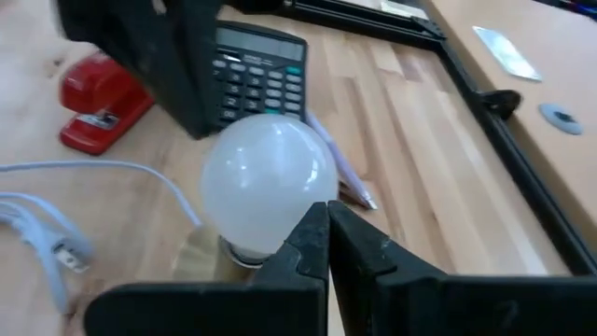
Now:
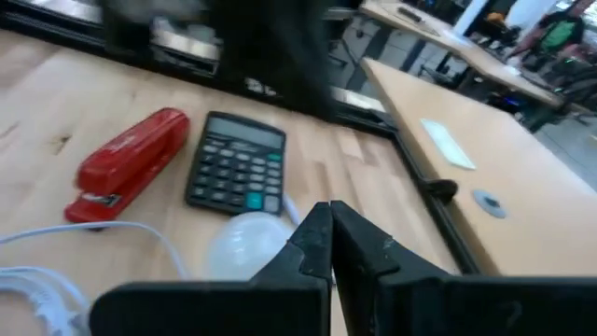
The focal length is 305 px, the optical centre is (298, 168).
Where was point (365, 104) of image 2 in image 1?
[404, 12]
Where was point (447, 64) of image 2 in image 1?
out of view
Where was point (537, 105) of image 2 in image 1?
out of view
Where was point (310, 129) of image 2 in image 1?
[337, 42]
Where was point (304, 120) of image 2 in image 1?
[330, 32]
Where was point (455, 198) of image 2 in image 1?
[516, 113]
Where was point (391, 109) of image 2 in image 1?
[436, 17]
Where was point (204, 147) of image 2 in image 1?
[213, 62]
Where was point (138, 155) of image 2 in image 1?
hidden
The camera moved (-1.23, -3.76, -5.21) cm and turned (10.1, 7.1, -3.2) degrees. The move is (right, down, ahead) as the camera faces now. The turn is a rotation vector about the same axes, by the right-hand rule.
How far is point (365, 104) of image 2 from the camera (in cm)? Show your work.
Same point in image 1: (404, 12)
Lens distortion: small
Without the rotation = (404, 12) rotated by (-10.1, -7.1, 3.2) degrees = (364, 83)
Shift in y = 83 - 104 = -21 px
Pixels from centre = 83 - 168 = -85 px
Depth = (focal length × move down - pixels from centre × move ahead) / shift = (305 × (-3.76) - (-85) × (-5.21)) / (-21) = (-1146.8 - 442.85) / (-21) = -1589.65 / (-21) = 75.7 cm
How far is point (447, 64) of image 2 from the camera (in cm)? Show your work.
Same point in image 1: out of view, so can't triangulate
Estimated depth ≈ 358.7 cm
